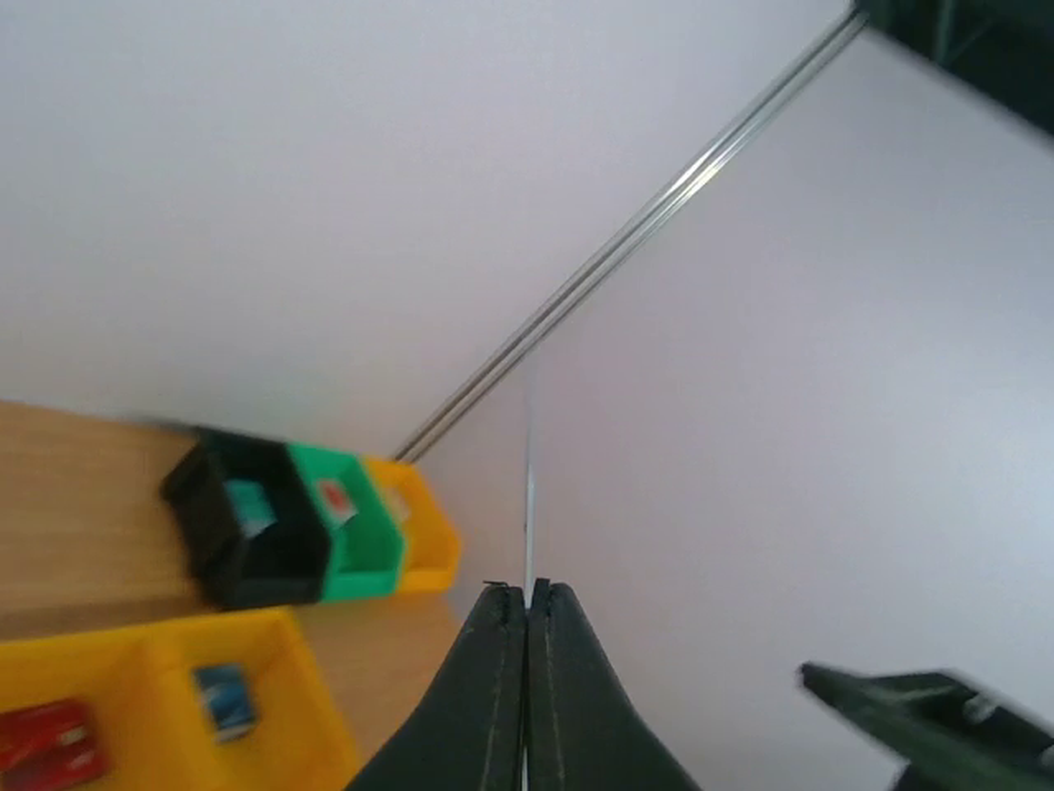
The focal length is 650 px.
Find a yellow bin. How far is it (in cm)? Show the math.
Position in the image: (433, 542)
Edge pixels: (401, 463), (435, 590)
Size in pixels = √((435 − 401)² + (590 − 463)²) = 131 px
Actual size ≈ 18.7 cm
Distance from the camera = focal length × actual size ÷ size in pixels = 650 × 18.7 ÷ 131 = 92.8 cm
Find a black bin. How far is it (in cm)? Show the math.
Position in the image: (265, 561)
Edge pixels: (184, 542), (308, 497)
Size in pixels = √((308 − 184)² + (542 − 497)²) = 132 px
Actual size ≈ 12.7 cm
Distance from the camera = focal length × actual size ÷ size in pixels = 650 × 12.7 ÷ 132 = 62.5 cm
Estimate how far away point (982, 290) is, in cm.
72.6
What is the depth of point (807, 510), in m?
0.758
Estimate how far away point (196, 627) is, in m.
0.471
